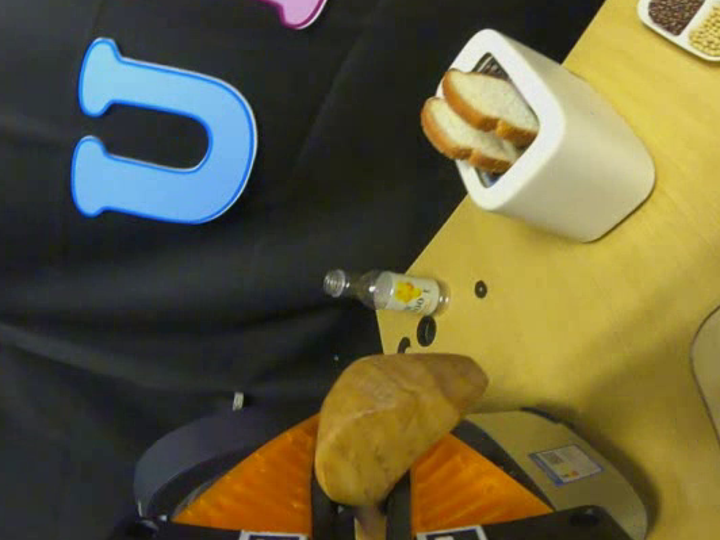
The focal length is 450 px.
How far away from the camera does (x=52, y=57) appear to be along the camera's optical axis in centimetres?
43.1

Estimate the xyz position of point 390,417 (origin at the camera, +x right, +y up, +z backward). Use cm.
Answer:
(0.7, -4.0, -9.7)

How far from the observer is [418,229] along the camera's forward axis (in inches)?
29.49

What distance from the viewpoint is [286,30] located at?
47.9 centimetres

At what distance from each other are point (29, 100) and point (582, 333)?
82.9 centimetres

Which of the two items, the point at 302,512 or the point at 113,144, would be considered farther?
the point at 113,144

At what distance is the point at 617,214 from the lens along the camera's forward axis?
0.37 metres

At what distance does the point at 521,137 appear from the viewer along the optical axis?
1.074ft

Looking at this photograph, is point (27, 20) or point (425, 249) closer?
point (27, 20)

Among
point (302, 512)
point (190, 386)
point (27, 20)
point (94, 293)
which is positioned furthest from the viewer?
point (190, 386)

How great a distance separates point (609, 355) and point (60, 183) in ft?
2.69

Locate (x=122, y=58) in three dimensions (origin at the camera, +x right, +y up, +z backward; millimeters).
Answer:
(-326, 316, -460)

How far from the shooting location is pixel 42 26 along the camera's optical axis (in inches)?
15.41

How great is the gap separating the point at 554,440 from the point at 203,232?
0.62m

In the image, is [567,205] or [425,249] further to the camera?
[425,249]

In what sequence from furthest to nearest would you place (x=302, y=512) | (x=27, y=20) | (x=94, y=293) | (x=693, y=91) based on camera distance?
(x=94, y=293) → (x=27, y=20) → (x=693, y=91) → (x=302, y=512)

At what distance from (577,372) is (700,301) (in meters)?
0.16

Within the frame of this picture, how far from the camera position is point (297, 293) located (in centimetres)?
80.5

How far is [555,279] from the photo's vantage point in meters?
0.47

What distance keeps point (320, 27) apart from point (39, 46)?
1.370 ft

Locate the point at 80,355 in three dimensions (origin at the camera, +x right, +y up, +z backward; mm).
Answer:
(-647, -246, -849)

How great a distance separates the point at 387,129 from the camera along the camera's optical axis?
0.61m

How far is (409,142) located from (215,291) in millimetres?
461
